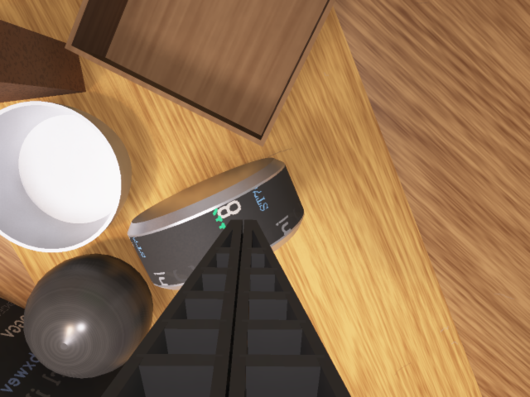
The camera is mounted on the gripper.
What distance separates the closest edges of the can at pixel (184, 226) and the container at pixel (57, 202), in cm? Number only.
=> 1.2
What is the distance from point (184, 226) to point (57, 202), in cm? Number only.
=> 12.4
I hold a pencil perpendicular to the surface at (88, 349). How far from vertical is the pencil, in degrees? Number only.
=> 22
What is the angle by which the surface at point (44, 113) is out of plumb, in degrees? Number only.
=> 12
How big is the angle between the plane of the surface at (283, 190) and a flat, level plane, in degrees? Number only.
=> 62
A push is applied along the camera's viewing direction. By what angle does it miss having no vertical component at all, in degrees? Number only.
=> 78
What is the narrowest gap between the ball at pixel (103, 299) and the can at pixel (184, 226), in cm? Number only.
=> 1.5
